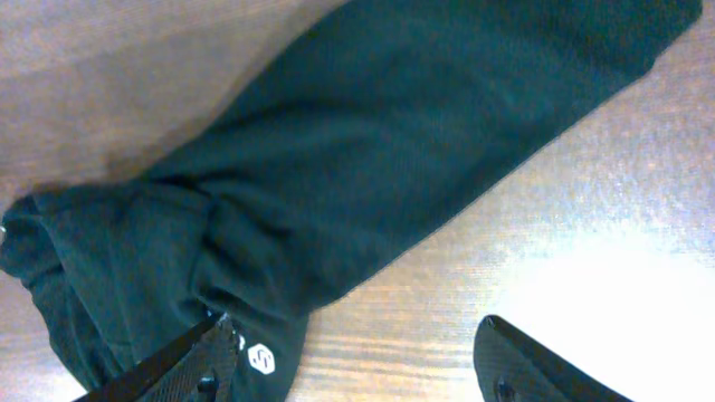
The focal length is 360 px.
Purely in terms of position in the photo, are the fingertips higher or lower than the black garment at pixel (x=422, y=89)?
The fingertips are lower in the photo.

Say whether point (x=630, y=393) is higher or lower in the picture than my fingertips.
Point (x=630, y=393) is lower in the picture.

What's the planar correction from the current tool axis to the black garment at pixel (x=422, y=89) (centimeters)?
Aligning the claw with the black garment at pixel (x=422, y=89) in gripper coordinates takes 4.1 cm right and 4.0 cm up.

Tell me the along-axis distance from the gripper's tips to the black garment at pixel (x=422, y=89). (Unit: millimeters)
160 mm.

